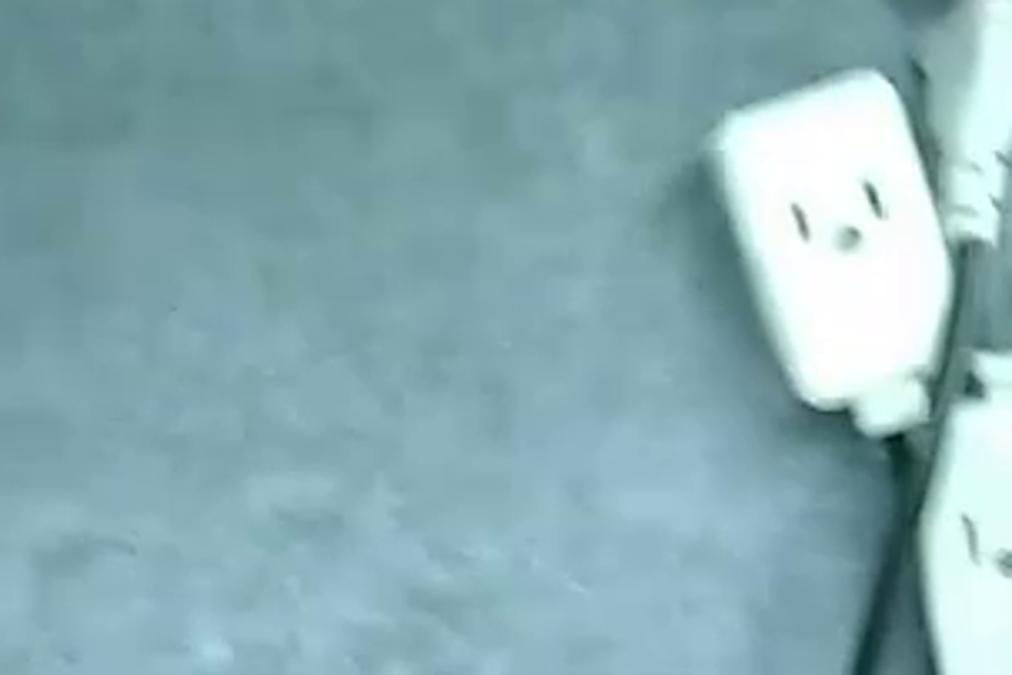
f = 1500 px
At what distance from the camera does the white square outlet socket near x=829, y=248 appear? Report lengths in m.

The depth is 0.235 m.

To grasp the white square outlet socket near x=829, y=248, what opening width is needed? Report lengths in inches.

Roughly 1.2 in.

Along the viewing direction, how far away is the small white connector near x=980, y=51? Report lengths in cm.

About 23.9 cm from the camera.

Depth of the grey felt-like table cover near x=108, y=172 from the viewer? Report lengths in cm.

I'd say 24.7 cm.

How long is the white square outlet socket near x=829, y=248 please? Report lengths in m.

It comes to about 0.056 m.

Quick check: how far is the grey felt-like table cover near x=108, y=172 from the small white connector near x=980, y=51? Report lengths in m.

Straight line: 0.142 m.

